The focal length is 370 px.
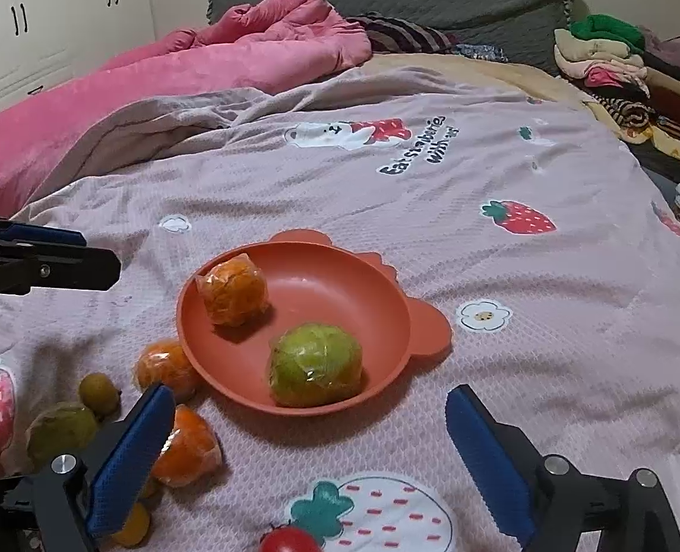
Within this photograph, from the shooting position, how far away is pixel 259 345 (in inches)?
8.62

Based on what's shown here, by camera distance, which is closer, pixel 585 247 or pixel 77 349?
pixel 77 349

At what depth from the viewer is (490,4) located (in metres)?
1.339

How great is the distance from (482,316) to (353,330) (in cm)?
8.4

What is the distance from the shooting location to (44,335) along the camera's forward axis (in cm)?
20.7

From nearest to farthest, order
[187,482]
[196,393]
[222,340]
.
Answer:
1. [187,482]
2. [196,393]
3. [222,340]

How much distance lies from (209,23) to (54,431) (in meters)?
2.469

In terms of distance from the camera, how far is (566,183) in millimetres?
379

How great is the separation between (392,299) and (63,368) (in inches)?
9.00

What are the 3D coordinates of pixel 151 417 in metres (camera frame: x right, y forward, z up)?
(-0.054, 0.089, -0.041)

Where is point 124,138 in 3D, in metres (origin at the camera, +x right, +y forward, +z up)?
(-0.284, 0.402, 0.189)

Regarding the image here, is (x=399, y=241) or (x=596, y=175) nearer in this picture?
(x=399, y=241)

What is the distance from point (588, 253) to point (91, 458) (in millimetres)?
349

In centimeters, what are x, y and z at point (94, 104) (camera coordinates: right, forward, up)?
(-36.7, 41.9, 27.1)

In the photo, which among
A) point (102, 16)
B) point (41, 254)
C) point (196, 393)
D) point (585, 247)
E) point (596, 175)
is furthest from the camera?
point (102, 16)

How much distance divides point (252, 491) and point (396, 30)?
1693mm

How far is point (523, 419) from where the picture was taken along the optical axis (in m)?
0.169

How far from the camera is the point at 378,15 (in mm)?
1530

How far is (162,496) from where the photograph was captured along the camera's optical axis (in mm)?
146

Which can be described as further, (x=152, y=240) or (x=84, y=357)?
(x=152, y=240)

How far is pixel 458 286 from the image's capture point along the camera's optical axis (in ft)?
0.785

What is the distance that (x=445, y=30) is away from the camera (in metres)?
1.499

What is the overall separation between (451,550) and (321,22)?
5.659ft
